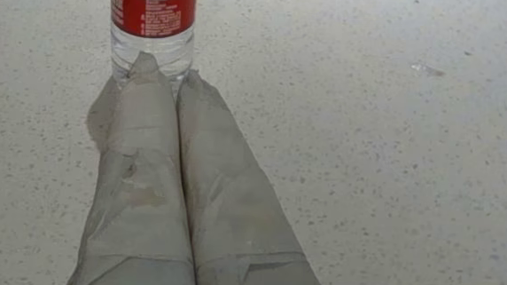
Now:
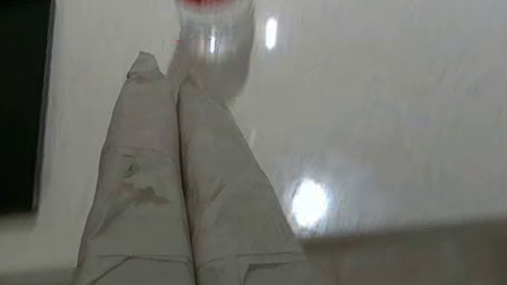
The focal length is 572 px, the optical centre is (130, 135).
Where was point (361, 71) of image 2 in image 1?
[296, 135]
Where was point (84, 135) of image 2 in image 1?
out of view
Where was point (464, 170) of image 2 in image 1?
[401, 243]
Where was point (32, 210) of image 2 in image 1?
out of view
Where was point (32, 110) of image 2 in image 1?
out of view
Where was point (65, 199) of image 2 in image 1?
out of view
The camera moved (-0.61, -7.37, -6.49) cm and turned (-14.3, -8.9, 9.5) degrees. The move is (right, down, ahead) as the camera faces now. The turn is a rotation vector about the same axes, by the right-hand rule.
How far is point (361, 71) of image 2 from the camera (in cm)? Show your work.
In image 1: (296, 135)
Lens distortion: small
With the camera's turn undone = (296, 135) rotated by (14.3, 8.9, -9.5) degrees = (392, -54)
Parallax in y = -54 − 71 = -125 px
Pixels from centre = -54 − 135 = -189 px
Depth = (focal length × move down − pixels from centre × move ahead) / parallax = (572 × (-7.37) − (-189) × (-6.49)) / (-125) = (-4215.64 − 1226.61) / (-125) = -5442.25 / (-125) = 43.5 cm
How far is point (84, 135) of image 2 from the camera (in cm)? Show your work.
In image 1: out of view, so can't triangulate
Depth by eye ≈ 47.1 cm
